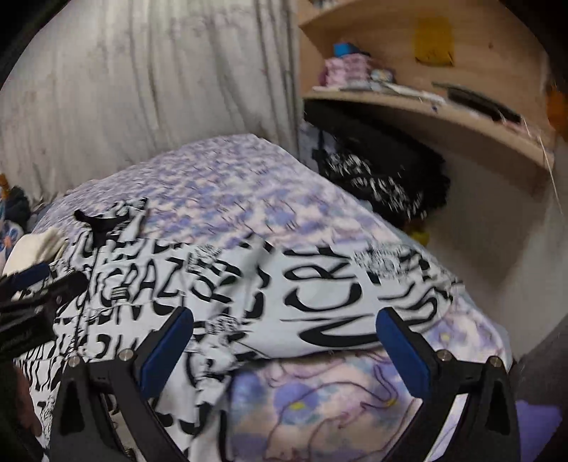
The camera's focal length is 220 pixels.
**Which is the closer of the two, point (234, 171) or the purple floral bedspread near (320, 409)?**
the purple floral bedspread near (320, 409)

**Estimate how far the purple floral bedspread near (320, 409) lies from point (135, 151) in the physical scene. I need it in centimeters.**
~154.6 cm

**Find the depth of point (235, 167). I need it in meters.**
~0.716 m

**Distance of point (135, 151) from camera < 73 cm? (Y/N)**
N

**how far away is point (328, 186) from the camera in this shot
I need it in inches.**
~21.7 in

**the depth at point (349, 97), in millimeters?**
~719 mm

